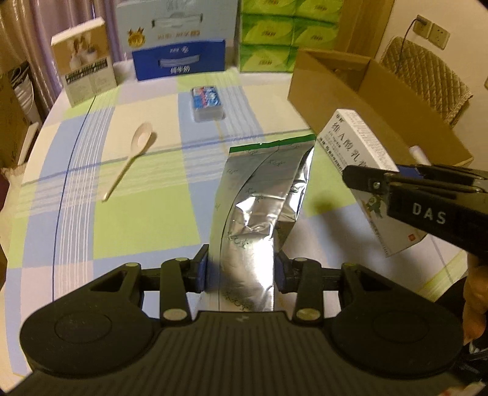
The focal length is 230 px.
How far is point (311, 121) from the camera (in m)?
0.400
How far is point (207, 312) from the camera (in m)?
0.062
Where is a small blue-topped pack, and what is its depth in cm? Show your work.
Pixel: (207, 105)
Edges: (192, 105), (221, 101)
Size in pixels = √((221 − 192)² + (105 − 101)²) = 29 px
Physical size ≈ 5.2 cm
Depth = focal length × physical size ÷ size in pixels = 230 × 5.2 ÷ 29 = 41.2 cm
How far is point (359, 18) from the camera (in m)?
0.609
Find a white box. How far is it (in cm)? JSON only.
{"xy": [346, 139], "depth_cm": 18.0}
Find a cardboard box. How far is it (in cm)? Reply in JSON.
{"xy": [329, 81], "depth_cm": 31.1}
